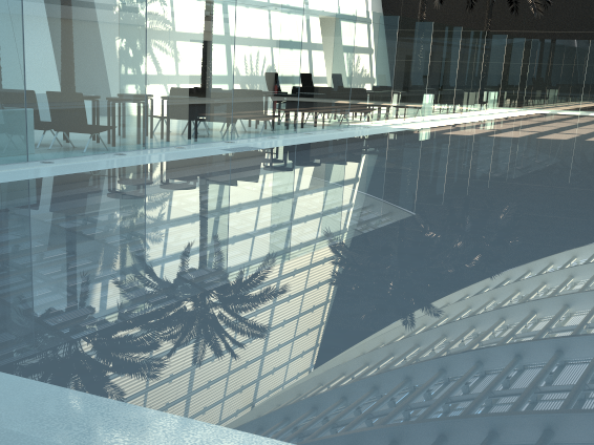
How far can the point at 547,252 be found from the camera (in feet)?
25.7

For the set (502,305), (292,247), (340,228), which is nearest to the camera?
(502,305)

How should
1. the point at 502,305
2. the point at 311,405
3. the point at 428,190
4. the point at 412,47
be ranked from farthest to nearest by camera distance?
the point at 412,47, the point at 428,190, the point at 502,305, the point at 311,405

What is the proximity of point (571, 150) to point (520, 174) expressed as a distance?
17.8ft

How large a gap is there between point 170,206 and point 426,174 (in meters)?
5.09

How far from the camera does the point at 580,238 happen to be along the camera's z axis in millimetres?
8592

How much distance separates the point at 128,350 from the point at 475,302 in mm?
2432

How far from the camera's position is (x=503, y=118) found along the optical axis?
104 ft

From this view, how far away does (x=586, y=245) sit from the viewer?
8.28 metres

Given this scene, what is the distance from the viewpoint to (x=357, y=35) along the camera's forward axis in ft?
73.9

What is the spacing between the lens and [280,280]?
20.7ft

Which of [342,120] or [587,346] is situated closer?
[587,346]

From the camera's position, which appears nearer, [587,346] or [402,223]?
[587,346]

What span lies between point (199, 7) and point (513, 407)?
13.2 metres

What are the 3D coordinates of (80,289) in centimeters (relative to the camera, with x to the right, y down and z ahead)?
(-138, 42, 577)

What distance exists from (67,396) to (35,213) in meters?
5.09

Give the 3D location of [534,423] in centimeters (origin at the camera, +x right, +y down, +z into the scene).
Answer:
(100, 84, 386)

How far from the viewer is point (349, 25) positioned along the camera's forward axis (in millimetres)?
22056

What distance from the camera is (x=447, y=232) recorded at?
28.2 feet

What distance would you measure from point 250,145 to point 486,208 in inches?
293

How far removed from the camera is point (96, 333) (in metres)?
4.82

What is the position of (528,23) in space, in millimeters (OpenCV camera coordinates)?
(9254, -7829, 39952)

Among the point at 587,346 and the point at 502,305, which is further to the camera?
the point at 502,305
